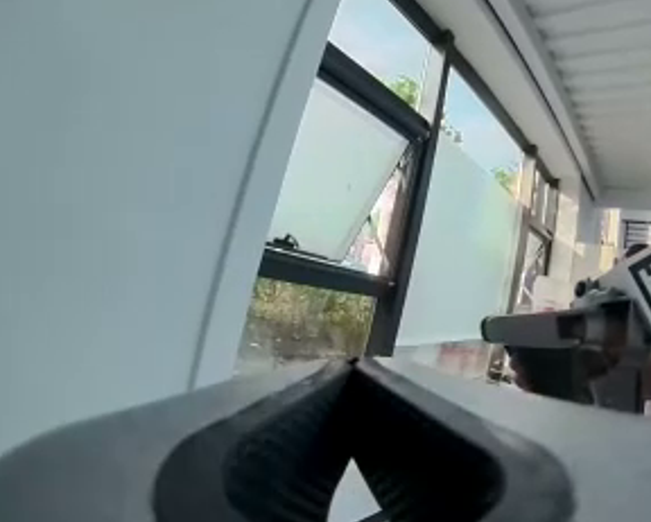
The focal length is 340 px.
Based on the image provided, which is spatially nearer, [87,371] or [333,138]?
[87,371]

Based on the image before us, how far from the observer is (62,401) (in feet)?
2.03

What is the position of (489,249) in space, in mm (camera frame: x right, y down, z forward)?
(1194, -57, 2339)

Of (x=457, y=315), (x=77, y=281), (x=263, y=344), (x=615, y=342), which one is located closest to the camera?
(x=615, y=342)

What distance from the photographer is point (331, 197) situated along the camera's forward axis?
56.76 inches

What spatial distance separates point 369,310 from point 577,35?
2184mm

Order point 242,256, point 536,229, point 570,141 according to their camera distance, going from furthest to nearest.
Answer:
point 536,229
point 570,141
point 242,256

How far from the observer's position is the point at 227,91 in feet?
2.38

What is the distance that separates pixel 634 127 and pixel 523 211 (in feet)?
4.46

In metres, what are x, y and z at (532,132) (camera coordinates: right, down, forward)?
(1.757, -1.050, 2.443)

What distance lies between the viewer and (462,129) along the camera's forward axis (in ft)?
6.43

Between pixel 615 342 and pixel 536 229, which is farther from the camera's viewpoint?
pixel 536 229

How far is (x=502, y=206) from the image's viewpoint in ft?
7.94

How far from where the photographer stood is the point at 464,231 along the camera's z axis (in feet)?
6.79

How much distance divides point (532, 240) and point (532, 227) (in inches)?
7.54

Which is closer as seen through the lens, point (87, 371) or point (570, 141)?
point (87, 371)

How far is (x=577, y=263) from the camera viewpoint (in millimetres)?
2988

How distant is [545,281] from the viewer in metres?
2.12

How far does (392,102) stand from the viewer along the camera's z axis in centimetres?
140.5

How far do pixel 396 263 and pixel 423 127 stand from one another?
69.6 centimetres

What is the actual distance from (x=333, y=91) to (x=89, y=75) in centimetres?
101.4

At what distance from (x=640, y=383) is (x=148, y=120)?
859mm

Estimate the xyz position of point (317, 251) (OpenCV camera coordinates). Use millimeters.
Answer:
(-34, -37, 1444)
